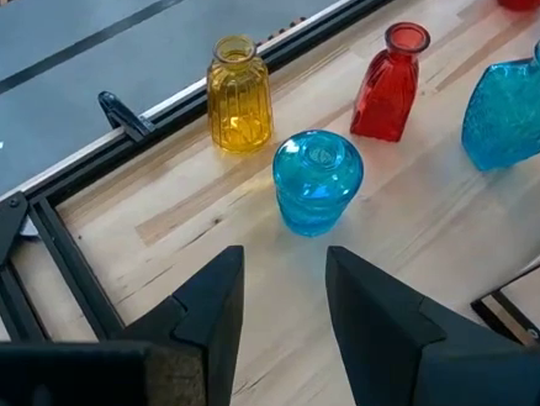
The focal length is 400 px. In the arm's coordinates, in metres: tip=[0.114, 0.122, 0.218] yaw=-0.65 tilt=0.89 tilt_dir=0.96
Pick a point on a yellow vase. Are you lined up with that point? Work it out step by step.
Yellow vase: pixel (239, 90)
Going straight down, the gripper lands at: (283, 373)
Gap right in the image ≈ -0.031 m
Gap up in the image ≈ 0.214 m
Image right, in the arm's axes = (cos(yaw), sin(yaw)) = (cos(-0.65), sin(-0.65)) = (0.796, -0.605)
Image up, in the arm's axes = (-sin(yaw), cos(yaw)) = (0.605, 0.796)
Move = gap right × image right + gap up × image up = -0.031 × (0.796, -0.605) + 0.214 × (0.605, 0.796) = (0.105, 0.189) m
Target = tip + move = (0.114, 0.122) + (0.105, 0.189) = (0.219, 0.311) m
Length of the move = √(0.105² + 0.189²) = 0.216 m
Lined up (within 0.02 m)? 0.216 ≥ 0.02, so no
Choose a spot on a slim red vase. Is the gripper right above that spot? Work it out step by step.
Slim red vase: pixel (387, 94)
Going straight down, the gripper lands at: (283, 373)
Gap right in the image ≈ 0.103 m
Gap up in the image ≈ 0.228 m
Image right, in the arm's axes = (cos(yaw), sin(yaw)) = (cos(-0.65), sin(-0.65)) = (0.796, -0.605)
Image up, in the arm's axes = (-sin(yaw), cos(yaw)) = (0.605, 0.796)
Move = gap right × image right + gap up × image up = 0.103 × (0.796, -0.605) + 0.228 × (0.605, 0.796) = (0.220, 0.119) m
Target = tip + move = (0.114, 0.122) + (0.220, 0.119) = (0.334, 0.241) m
Length of the move = √(0.220² + 0.119²) = 0.250 m
Lined up (within 0.02 m)? 0.250 ≥ 0.02, so no
